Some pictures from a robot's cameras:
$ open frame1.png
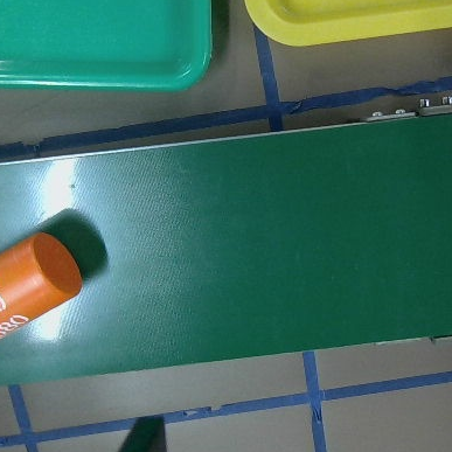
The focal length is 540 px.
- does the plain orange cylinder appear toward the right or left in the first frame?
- left
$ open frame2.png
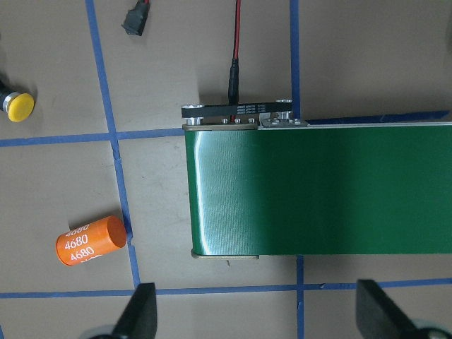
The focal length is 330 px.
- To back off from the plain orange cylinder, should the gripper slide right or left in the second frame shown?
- right
